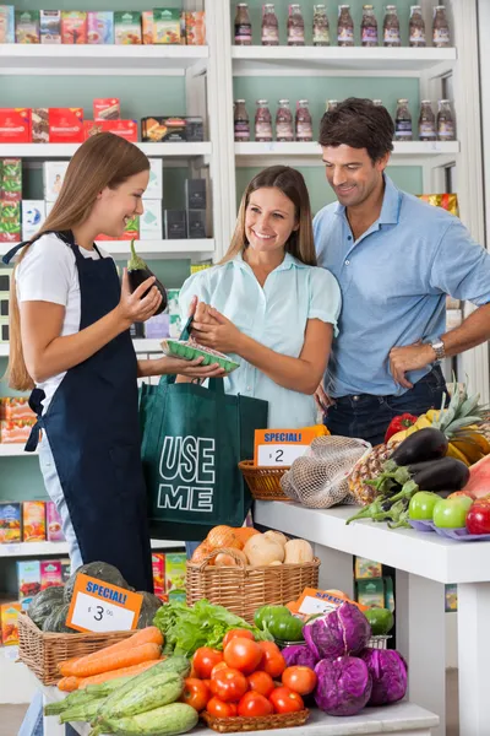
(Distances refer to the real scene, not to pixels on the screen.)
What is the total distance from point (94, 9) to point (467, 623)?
3.71m

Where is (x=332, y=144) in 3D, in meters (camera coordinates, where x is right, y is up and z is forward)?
(0.23, 0.59, 2.94)

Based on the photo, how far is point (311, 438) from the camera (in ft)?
8.64

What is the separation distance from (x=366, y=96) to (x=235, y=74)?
0.64 meters

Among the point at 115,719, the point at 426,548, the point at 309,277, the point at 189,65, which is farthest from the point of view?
the point at 189,65

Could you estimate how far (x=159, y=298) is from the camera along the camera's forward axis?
2.51 meters

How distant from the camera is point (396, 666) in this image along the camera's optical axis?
175 cm

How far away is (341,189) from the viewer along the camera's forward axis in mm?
2963

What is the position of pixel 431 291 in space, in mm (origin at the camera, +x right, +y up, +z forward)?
(506, 207, 3004)

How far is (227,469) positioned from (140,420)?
0.25 meters

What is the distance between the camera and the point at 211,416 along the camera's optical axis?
2701mm

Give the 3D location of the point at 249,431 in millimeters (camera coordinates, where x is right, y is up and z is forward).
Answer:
(11, -155, 2725)

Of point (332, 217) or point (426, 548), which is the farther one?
point (332, 217)

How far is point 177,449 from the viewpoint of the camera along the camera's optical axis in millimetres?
2688

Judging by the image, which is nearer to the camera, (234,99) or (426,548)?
(426,548)

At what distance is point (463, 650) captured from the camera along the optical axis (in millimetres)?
1880

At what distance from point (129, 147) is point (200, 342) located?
491mm

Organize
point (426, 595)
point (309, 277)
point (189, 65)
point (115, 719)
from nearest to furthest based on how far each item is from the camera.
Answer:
1. point (115, 719)
2. point (426, 595)
3. point (309, 277)
4. point (189, 65)

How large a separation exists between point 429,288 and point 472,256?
0.15m

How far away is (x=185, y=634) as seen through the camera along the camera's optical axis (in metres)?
1.83

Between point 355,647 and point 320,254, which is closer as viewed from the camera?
point 355,647

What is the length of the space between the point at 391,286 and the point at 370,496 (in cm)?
86

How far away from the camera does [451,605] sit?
4871 millimetres
